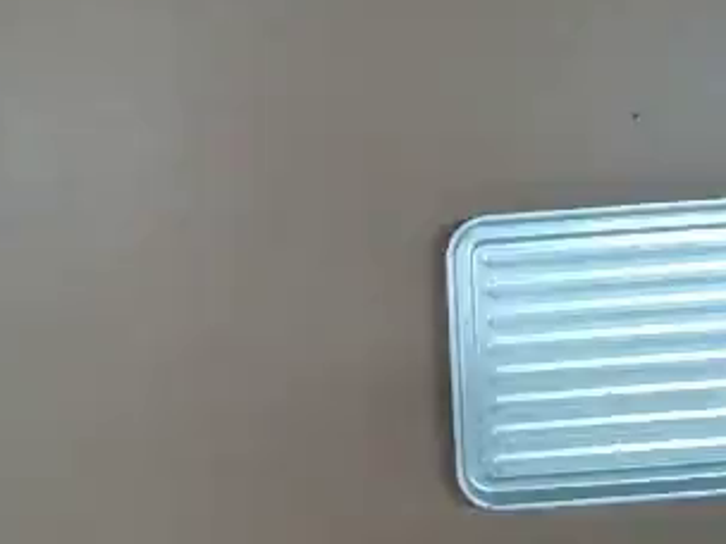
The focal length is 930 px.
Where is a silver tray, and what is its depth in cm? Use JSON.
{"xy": [645, 351], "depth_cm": 61.9}
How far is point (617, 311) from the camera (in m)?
0.615
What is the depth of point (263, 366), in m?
0.624
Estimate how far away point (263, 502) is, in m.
0.636
